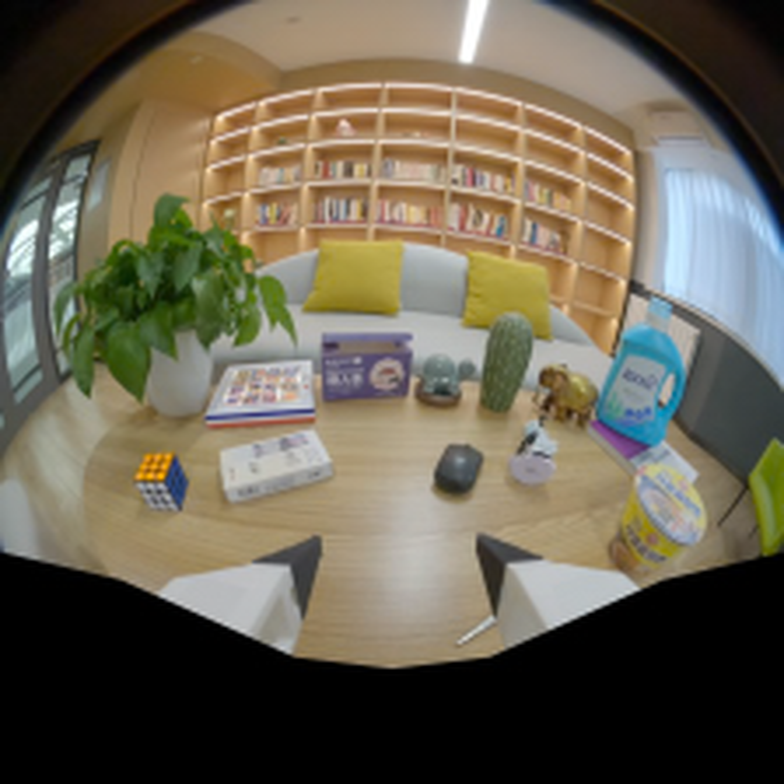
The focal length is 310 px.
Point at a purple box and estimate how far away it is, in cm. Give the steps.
Pixel: (365, 369)
Edges: (323, 367), (411, 367)
Span in the image = 411 − 323 = 88 px
Actual span ≈ 15.6 cm
Distance from the camera = focal length × actual span / span in the image = 310 × 15.6 / 88 = 55.0 cm
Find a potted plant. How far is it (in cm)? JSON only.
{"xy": [166, 306], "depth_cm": 31.9}
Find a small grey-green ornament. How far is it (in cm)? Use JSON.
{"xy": [439, 379], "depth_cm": 54.3}
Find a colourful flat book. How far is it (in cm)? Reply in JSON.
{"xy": [264, 390], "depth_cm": 52.0}
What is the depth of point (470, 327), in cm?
124.0
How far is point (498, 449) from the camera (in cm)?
45.7
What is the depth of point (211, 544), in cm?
26.8
